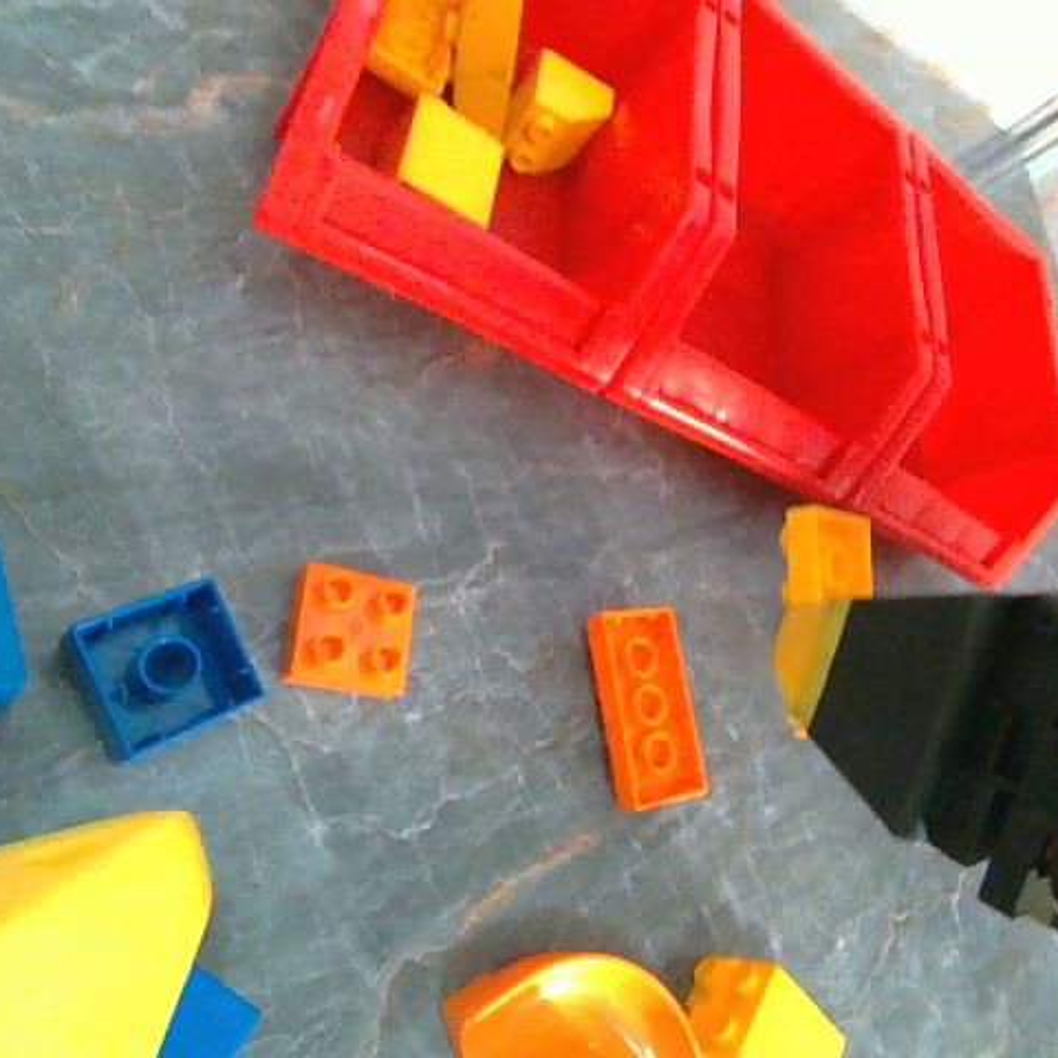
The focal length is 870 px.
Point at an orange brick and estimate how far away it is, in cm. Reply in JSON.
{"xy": [635, 649], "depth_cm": 29.8}
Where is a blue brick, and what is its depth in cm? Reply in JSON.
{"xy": [162, 662], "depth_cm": 19.9}
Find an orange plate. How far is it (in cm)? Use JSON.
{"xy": [552, 1003], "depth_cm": 23.9}
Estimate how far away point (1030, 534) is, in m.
0.407
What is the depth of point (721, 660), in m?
0.334
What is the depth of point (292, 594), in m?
0.238
